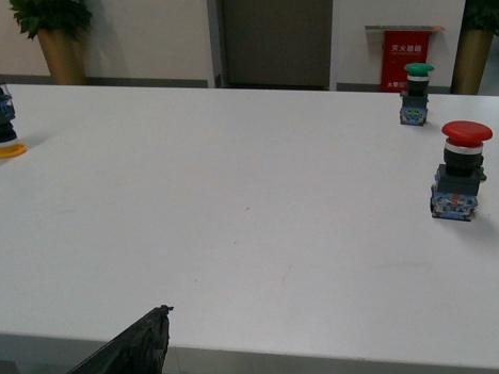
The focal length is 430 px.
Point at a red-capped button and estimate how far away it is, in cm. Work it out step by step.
Pixel: (466, 133)
Edges: (446, 134), (492, 134)
Span in the image = 492 - 446 = 46 px
Physical span ≈ 3.5 cm
Depth = focal length · physical span / span in the image = 430 · 3.5 / 46 = 32.7 cm
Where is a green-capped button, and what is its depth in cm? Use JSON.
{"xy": [416, 69], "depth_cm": 55.6}
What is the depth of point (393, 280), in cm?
29.5
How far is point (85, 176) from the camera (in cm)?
44.3
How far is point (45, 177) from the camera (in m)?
0.440
